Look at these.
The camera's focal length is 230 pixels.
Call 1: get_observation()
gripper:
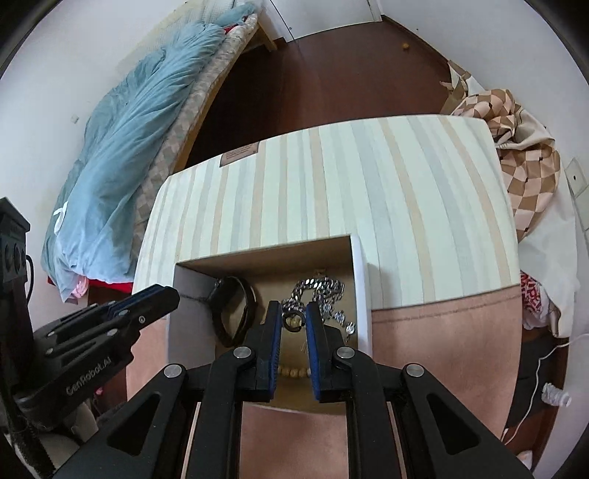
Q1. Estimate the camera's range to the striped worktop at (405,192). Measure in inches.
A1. 8.2 inches.

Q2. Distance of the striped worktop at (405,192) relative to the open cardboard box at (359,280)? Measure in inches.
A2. 5.2 inches.

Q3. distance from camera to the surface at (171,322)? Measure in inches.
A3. 7.5 inches.

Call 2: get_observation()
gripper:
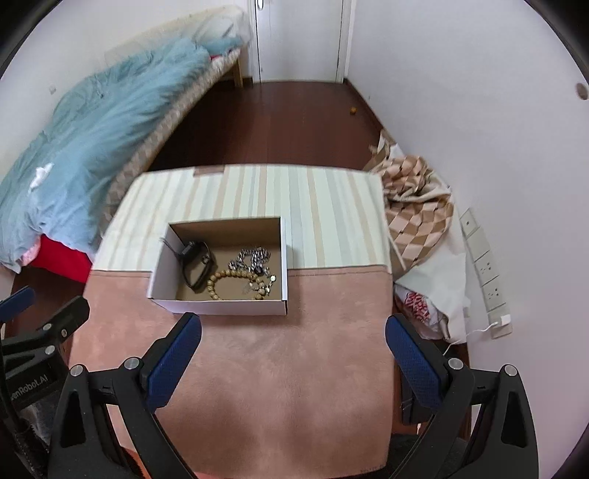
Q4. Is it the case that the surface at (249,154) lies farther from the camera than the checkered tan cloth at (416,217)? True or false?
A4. True.

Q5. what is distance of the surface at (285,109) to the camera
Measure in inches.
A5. 58.4 inches.

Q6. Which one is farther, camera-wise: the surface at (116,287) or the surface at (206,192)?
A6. The surface at (206,192).

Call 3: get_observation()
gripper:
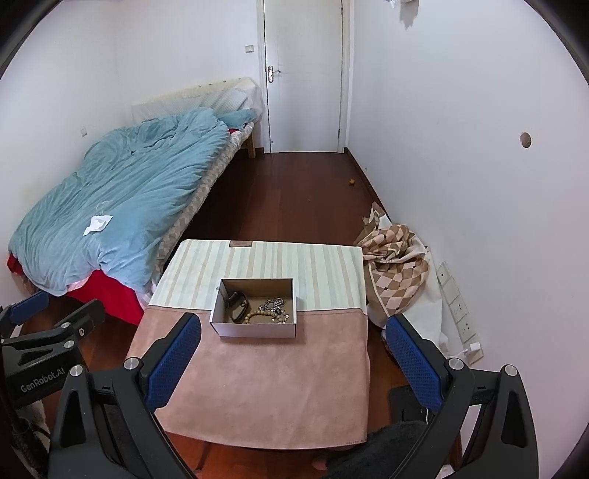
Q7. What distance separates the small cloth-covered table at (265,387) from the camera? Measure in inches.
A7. 15.8 inches.

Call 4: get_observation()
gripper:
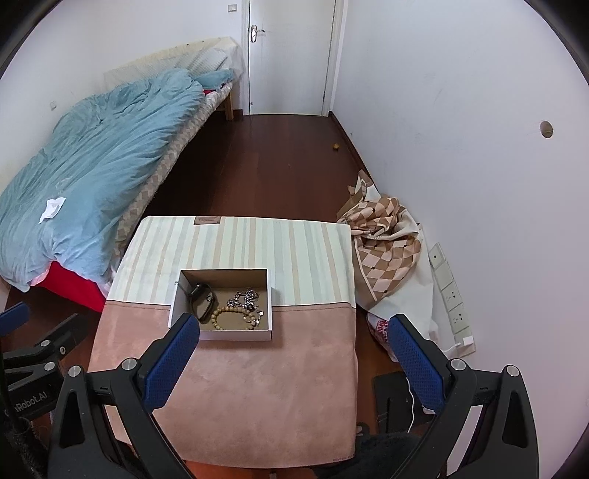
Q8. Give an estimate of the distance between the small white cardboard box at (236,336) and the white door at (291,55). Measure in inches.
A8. 93.9 inches.

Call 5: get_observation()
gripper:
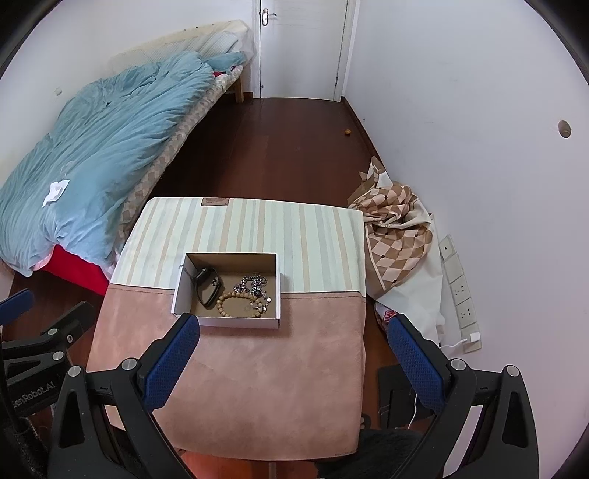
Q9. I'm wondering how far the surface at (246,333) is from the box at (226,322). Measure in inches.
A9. 1.9 inches.

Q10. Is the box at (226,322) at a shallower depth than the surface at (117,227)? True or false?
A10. True.

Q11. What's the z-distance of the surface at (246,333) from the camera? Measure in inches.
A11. 15.2 inches.

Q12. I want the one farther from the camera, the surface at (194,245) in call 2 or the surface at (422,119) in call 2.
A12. The surface at (422,119) in call 2.

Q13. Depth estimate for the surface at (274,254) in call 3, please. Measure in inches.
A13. 26.5 inches.

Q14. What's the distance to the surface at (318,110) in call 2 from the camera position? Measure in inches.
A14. 58.5 inches.

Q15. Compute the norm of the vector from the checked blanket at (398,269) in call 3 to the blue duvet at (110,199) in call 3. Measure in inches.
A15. 52.5 inches.

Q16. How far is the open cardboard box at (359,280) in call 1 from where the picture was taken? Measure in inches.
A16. 5.2 inches.

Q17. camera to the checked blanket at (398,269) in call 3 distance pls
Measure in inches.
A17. 36.2 inches.

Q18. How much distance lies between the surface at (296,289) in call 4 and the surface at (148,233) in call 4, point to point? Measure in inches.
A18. 16.9 inches.

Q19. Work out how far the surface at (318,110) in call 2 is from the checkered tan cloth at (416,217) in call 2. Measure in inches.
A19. 49.5 inches.

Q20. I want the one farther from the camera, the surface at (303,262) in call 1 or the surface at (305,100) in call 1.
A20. The surface at (305,100) in call 1.

